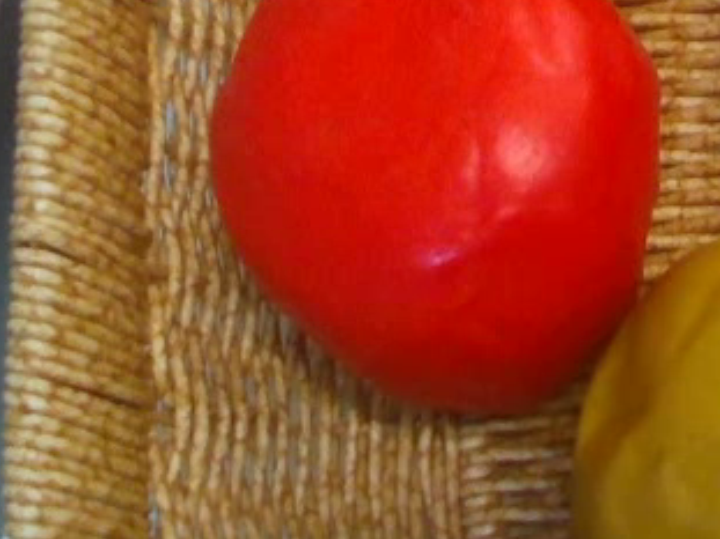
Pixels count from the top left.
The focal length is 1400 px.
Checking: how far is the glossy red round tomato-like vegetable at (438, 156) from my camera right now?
The camera is 7.8 in from the glossy red round tomato-like vegetable at (438, 156).
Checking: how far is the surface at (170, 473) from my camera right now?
The camera is 8.8 in from the surface at (170, 473).
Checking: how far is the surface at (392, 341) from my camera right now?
The camera is 8.1 in from the surface at (392, 341).
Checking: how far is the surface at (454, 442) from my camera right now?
The camera is 9.7 in from the surface at (454, 442).
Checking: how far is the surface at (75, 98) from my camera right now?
The camera is 8.8 in from the surface at (75, 98).
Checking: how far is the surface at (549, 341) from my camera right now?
The camera is 8.2 in from the surface at (549, 341).
